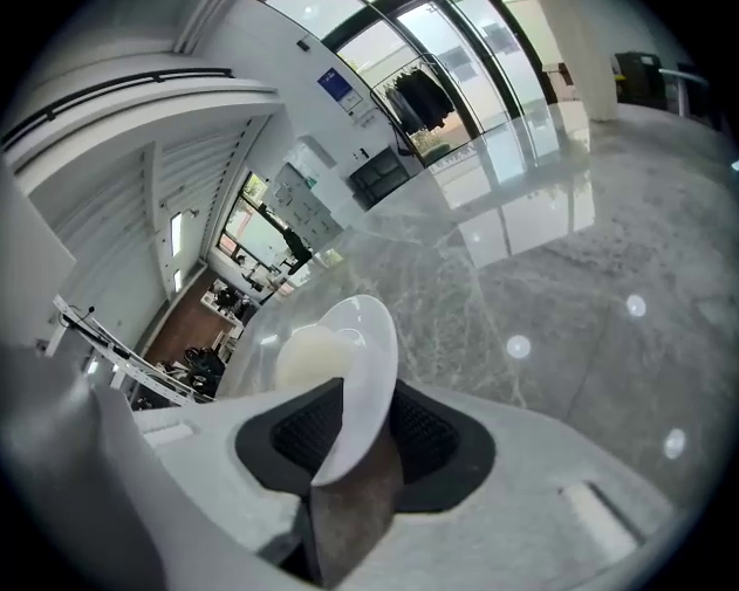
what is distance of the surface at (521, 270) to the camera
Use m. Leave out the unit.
0.098
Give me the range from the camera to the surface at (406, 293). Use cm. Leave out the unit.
16.1
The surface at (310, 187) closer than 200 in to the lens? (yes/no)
yes
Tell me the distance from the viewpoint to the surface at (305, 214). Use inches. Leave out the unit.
107.2
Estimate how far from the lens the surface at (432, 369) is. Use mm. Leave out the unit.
105
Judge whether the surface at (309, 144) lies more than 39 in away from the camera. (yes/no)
yes
